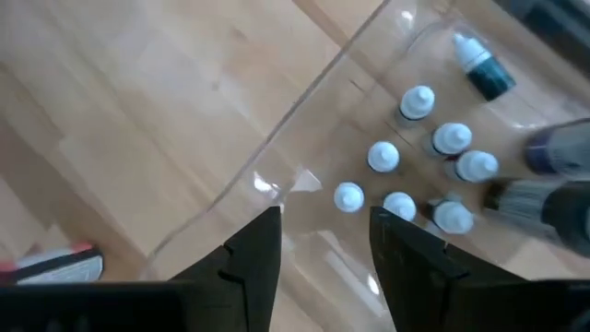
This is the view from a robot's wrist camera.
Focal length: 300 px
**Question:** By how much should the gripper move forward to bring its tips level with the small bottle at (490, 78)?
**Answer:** 98 millimetres

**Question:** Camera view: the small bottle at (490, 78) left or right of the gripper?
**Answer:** right

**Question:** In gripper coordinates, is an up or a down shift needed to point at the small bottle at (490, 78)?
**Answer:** up

